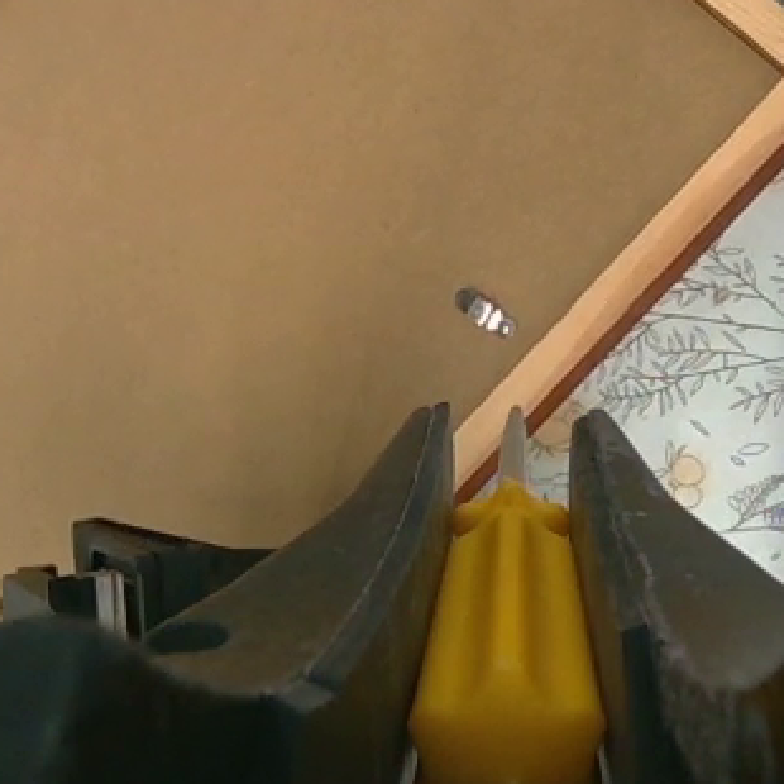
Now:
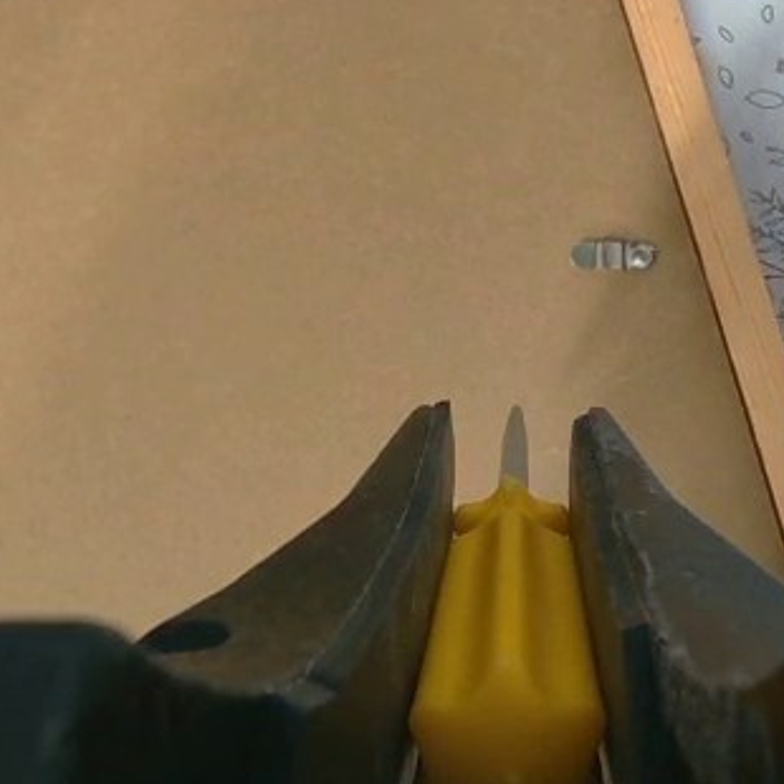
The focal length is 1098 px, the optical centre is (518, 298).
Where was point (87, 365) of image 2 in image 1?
hidden
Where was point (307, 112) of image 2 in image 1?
[275, 309]
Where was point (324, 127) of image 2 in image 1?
[289, 316]
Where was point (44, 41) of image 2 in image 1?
[91, 318]
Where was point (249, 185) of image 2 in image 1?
[247, 378]
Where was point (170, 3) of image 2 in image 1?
[167, 261]
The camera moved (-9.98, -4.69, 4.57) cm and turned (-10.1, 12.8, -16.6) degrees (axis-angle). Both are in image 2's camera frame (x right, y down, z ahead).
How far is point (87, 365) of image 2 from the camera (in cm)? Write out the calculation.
Match in image 1: hidden, so can't triangulate
Depth: about 32.4 cm
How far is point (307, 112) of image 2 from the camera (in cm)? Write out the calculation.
Match in image 1: (275, 309)
Lens distortion: small
Without the rotation = (275, 309) rotated by (10.1, -12.8, 16.6) degrees = (32, -7)
Parallax in x = 32 - 307 = -275 px
Pixels from centre = 32 - 518 = -486 px
Depth = (focal length * move right - pixels from centre * move ahead) / parallax = (1098 * (-9.98) - (-486) * 4.57) / (-275) = (-10958.04 - (-2221.02)) / (-275) = -8737.02 / (-275) = 31.8 cm
